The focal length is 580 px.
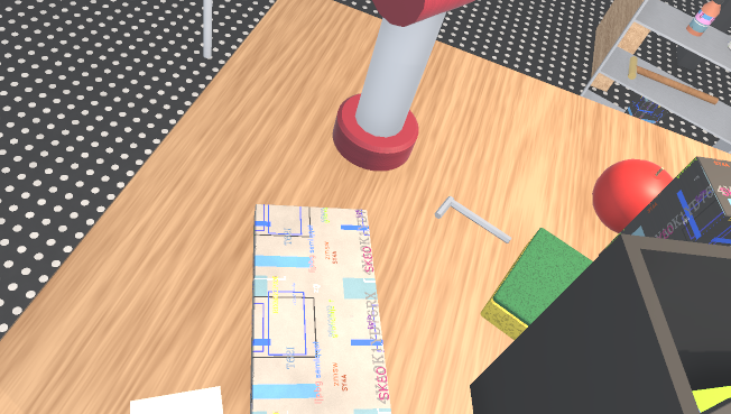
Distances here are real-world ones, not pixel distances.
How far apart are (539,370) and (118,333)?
303 millimetres

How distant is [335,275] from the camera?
0.479 meters

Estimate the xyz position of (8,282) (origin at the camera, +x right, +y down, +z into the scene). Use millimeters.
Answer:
(-862, 181, 1396)

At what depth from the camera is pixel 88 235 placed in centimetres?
47.9

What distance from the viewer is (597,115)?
727 millimetres

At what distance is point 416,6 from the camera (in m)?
0.436

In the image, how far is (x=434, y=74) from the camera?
2.315ft

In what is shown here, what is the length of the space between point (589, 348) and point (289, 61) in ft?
1.542

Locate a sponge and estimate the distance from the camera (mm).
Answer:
[534, 283], 506 mm

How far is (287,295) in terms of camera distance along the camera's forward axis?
45.8 cm

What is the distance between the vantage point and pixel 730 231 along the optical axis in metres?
0.453

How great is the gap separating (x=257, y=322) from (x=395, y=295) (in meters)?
0.128

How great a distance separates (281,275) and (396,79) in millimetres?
198

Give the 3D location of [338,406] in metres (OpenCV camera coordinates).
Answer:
(-0.020, 0.142, 0.415)

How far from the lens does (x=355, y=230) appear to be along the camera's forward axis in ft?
1.674

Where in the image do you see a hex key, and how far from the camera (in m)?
(471, 217), 0.576 m
